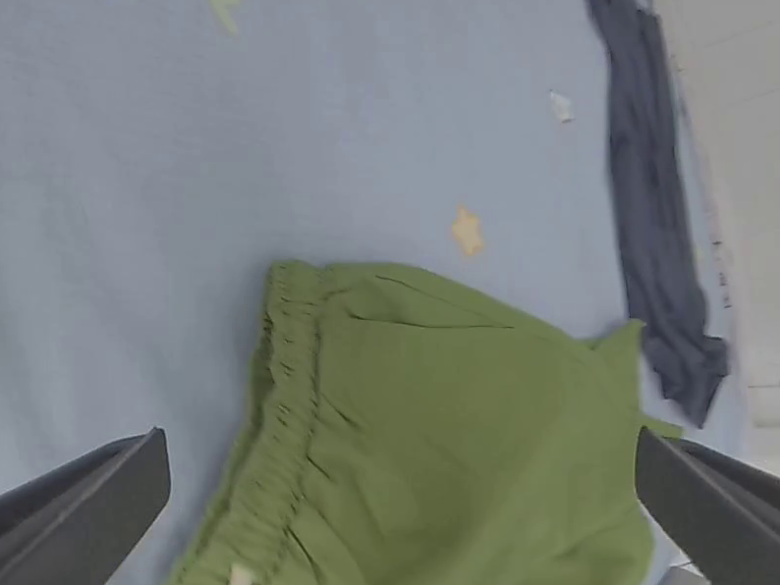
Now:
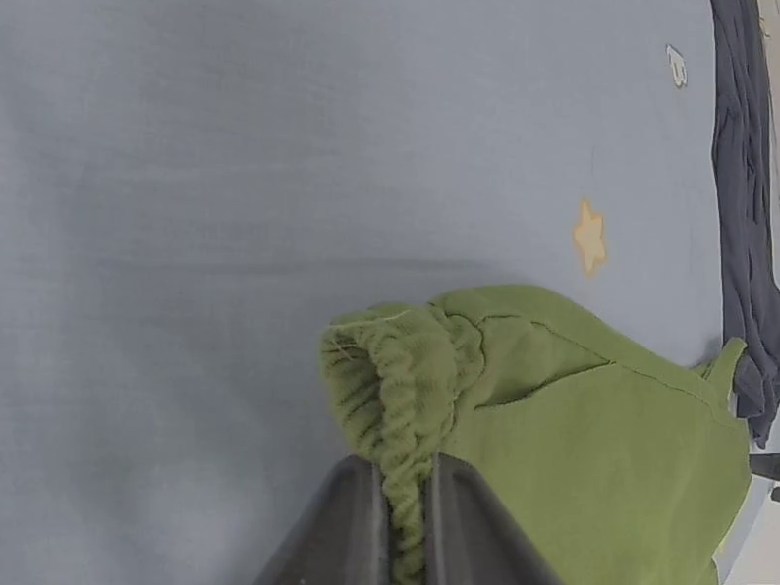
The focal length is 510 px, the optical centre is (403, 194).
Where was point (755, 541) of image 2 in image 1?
hidden
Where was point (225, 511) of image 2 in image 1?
[218, 366]
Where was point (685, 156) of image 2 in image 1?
[570, 175]
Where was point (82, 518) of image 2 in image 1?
[141, 357]
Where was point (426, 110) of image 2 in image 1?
[333, 148]
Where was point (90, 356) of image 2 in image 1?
[151, 270]
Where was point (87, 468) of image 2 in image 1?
[147, 329]
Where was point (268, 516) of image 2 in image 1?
[243, 374]
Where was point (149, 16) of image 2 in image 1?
[176, 104]
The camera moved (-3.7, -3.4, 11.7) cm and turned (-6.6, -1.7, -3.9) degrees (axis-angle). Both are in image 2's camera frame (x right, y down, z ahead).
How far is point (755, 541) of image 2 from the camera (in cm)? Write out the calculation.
Same point in image 1: hidden, so can't triangulate
Depth by eye ≈ 52.8 cm
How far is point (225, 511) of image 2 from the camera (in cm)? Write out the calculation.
Same point in image 1: (218, 366)
Lens distortion: too large to triangulate
Depth by eye ≈ 11.4 cm
